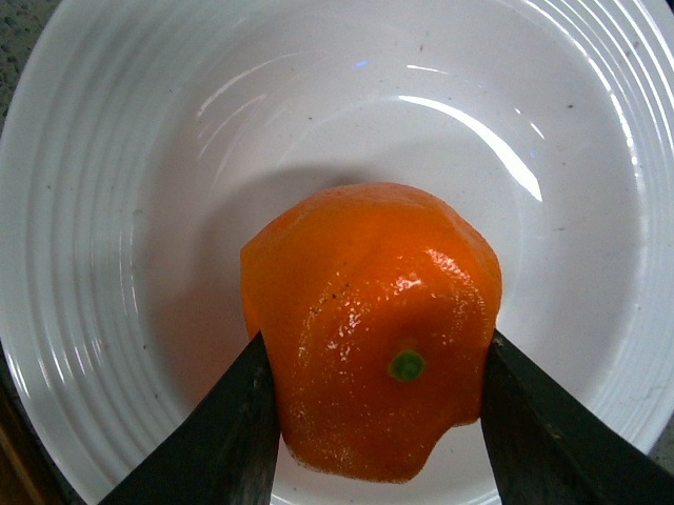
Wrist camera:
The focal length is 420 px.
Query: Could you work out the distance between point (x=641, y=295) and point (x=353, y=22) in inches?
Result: approximately 5.1 in
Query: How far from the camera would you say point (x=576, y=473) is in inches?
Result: approximately 2.4 in
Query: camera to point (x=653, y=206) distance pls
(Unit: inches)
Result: approximately 5.5 in
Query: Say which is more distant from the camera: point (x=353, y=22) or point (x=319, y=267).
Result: point (x=353, y=22)
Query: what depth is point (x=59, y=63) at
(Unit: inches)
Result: approximately 3.5 in
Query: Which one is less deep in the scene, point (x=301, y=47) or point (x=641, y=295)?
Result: point (x=301, y=47)
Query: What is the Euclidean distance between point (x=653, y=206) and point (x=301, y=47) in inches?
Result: approximately 4.9 in
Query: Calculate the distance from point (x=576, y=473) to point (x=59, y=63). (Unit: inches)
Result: approximately 4.8 in
